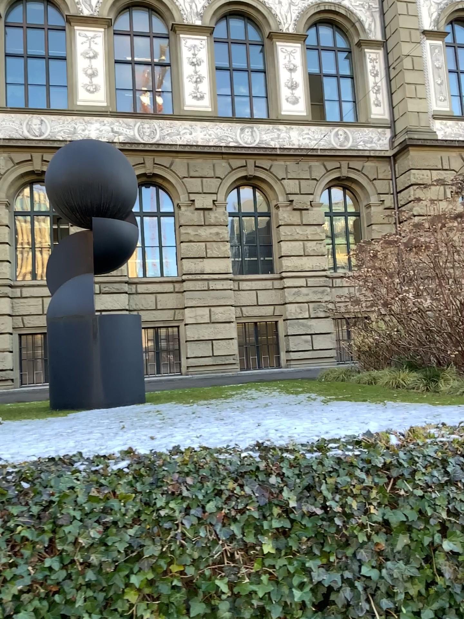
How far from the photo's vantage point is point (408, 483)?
2344 millimetres

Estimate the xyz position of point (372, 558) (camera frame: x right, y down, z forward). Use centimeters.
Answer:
(59, 107, 214)

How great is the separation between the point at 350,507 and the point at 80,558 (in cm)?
113

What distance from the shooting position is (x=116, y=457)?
8.00ft

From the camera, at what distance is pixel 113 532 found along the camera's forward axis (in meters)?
1.98

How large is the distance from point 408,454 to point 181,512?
3.74 feet

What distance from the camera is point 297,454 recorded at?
2.41m

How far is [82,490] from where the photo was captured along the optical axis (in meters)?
2.08

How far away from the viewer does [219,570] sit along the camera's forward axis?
2.05 metres

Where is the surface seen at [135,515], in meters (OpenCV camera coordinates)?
(-0.38, 0.84, 2.03)

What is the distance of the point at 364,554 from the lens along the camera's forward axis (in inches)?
84.3

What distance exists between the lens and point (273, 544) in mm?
2082

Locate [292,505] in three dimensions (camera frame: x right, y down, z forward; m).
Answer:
(0.26, 0.84, 2.14)

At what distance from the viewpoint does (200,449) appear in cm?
254

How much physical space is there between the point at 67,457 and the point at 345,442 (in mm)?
1390
